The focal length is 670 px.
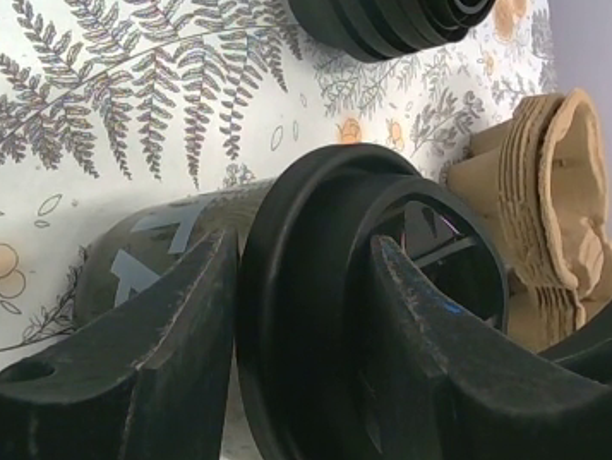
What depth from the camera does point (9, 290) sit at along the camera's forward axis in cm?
19.2

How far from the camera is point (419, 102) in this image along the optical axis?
382mm

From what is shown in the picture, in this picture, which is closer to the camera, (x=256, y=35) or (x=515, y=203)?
(x=256, y=35)

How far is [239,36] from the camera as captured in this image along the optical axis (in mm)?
264

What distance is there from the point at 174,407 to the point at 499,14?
46.1cm

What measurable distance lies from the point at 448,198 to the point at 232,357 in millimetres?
67

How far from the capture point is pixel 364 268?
14.2 cm

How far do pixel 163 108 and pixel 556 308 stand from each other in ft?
0.925

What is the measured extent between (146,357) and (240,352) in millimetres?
57

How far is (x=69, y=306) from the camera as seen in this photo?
0.680 ft

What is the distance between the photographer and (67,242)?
20.6 cm

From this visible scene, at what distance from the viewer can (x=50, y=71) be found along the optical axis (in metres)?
0.200

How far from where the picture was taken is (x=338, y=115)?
1.048 ft

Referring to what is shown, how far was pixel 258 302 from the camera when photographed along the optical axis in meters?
0.137

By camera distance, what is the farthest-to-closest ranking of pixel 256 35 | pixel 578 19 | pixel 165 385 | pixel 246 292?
pixel 578 19
pixel 256 35
pixel 246 292
pixel 165 385

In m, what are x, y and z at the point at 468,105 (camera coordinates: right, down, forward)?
(0.107, -0.082, 0.437)

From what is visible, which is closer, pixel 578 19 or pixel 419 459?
pixel 419 459

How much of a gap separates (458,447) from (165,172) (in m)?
0.186

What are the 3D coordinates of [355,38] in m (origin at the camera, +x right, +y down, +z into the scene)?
(0.021, -0.081, 0.279)

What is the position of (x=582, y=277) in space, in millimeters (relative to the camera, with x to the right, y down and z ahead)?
(168, 28, 413)

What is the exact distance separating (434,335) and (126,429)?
0.140 ft

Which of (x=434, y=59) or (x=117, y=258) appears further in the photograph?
(x=434, y=59)

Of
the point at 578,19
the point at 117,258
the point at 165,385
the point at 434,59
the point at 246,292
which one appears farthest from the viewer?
the point at 578,19
